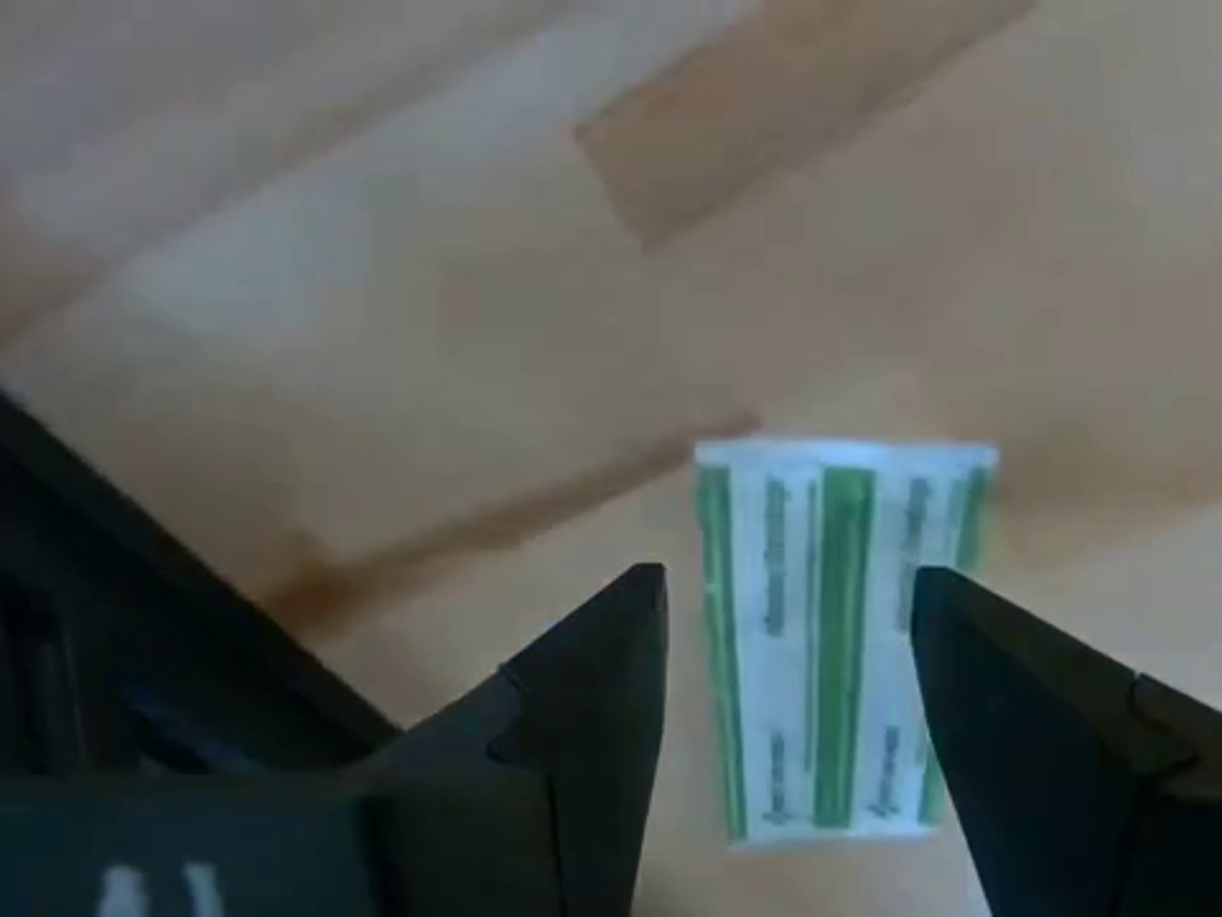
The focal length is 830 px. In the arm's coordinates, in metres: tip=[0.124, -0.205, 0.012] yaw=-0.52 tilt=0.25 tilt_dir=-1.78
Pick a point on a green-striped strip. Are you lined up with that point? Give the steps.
Green-striped strip: at (831, 612)
Where the gripper would land: (784, 519)
Error right in the picture: about 0.009 m
Error up in the picture: about -0.019 m
Picture right, in the arm's axes = (cos(yaw), sin(yaw)) = (cos(-0.52), sin(-0.52)) = (0.868, -0.497)
Picture up, in the arm's axes = (-sin(yaw), cos(yaw)) = (0.497, 0.868)
Move = error right * picture right + error up * picture up = 0.009 * (0.868, -0.497) + (-0.019) * (0.497, 0.868) = (-0.002, -0.021) m
Goal = tip + move = (0.124, -0.205) + (-0.002, -0.021) = (0.122, -0.226) m
Distance to move = sqrt((-0.002)^2 + (-0.021)^2) = 0.021 m
Lined up (within 0.02 m)? 0.021 >= 0.02, so no
